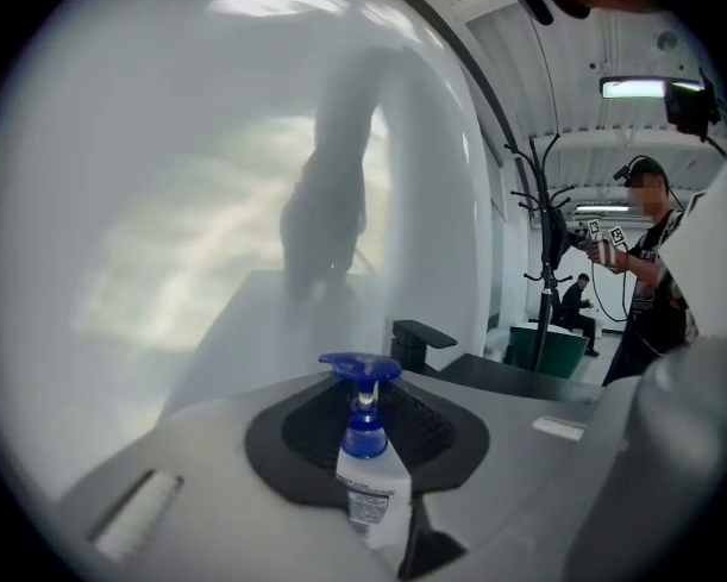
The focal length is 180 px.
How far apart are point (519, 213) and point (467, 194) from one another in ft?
7.396

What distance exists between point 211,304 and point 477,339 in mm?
816

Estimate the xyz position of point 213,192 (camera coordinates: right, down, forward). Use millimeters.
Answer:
(-151, -98, 135)

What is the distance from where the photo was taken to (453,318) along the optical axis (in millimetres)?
471

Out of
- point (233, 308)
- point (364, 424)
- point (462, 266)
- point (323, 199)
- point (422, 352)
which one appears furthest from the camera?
point (462, 266)

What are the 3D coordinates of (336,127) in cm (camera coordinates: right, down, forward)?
(-4.1, -24.0, 20.6)

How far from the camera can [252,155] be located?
0.494 ft

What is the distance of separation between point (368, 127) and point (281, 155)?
0.172 metres

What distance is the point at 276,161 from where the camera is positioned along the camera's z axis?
0.553ft

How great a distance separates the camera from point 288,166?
0.178 metres

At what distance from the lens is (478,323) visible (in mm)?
635

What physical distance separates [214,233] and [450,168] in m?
0.563

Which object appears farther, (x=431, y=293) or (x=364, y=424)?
(x=431, y=293)

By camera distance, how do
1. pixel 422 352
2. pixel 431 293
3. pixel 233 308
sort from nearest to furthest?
pixel 233 308 → pixel 422 352 → pixel 431 293

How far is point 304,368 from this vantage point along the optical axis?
0.215m

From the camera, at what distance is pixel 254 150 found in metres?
0.150

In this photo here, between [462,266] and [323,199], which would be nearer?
[323,199]

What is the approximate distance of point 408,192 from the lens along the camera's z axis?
312 mm

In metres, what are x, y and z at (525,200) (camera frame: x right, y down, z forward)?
(2.941, -1.624, 2.365)

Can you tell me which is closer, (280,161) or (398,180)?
(280,161)

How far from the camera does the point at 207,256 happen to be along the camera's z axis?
0.463 ft

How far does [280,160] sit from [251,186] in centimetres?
4.9

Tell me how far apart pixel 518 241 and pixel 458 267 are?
2223 millimetres
